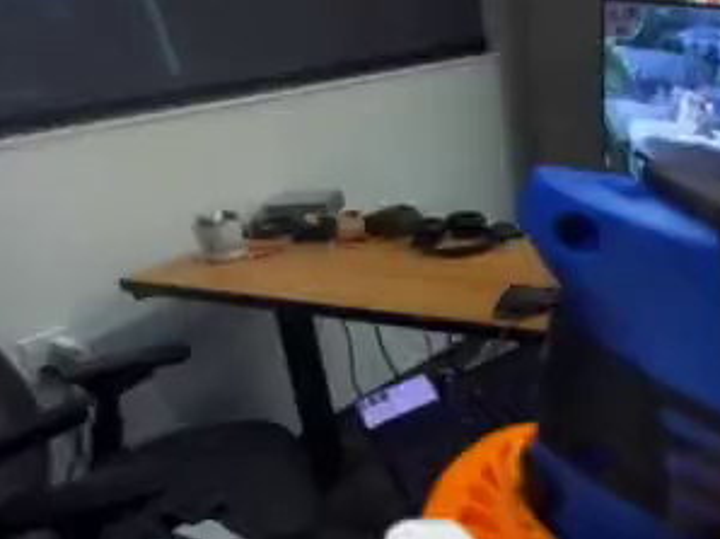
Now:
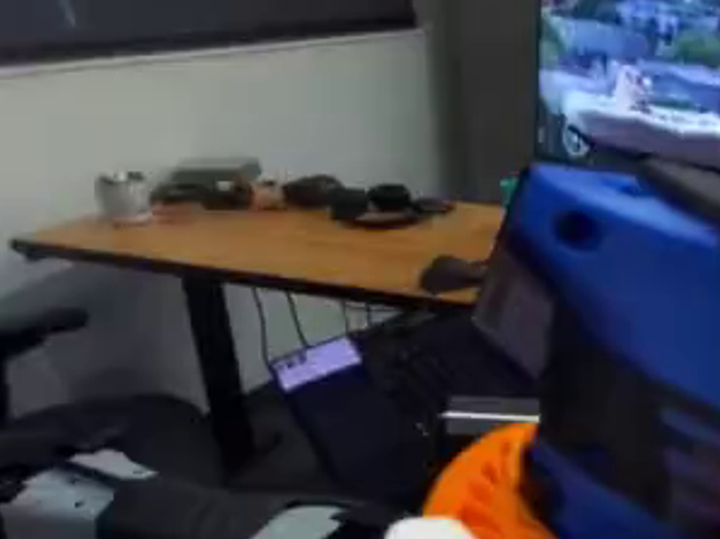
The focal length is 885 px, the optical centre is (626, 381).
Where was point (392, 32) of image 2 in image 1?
[465, 58]
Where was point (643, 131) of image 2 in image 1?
[706, 155]
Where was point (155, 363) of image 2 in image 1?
[253, 389]
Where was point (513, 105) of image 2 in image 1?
[582, 130]
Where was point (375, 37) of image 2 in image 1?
[449, 65]
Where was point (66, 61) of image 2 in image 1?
[165, 110]
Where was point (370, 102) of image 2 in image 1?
[446, 127]
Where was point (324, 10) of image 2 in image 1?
[400, 42]
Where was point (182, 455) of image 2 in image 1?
[278, 481]
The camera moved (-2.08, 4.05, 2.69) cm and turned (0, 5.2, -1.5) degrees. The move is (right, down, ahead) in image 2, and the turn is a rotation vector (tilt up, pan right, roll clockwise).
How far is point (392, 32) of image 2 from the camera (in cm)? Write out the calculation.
Same point in image 1: (465, 58)
Lens distortion: small
Corrected for the turn = (465, 58) rotated by (0, -5.2, 1.5) degrees = (389, 46)
Shift in y = 46 - 32 = 14 px
Pixels from centre = 46 - 381 = -335 px
Depth = (focal length * move down - pixels from centre * move ahead) / shift = (885 * 4.05 - (-335) * 2.69) / 14 = (3584.25 - (-901.15)) / 14 = 4485.4 / 14 = 320.4 cm
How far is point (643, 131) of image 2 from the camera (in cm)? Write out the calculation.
Same point in image 1: (706, 155)
Lens distortion: small
Corrected for the turn = (706, 155) rotated by (0, -5.2, 1.5) degrees = (631, 157)
Shift in y = 157 - 131 = 26 px
Pixels from centre = 157 - 381 = -224 px
Depth = (focal length * move down - pixels from centre * move ahead) / shift = (885 * 4.05 - (-224) * 2.69) / 26 = (3584.25 - (-602.56)) / 26 = 4186.81 / 26 = 161.0 cm
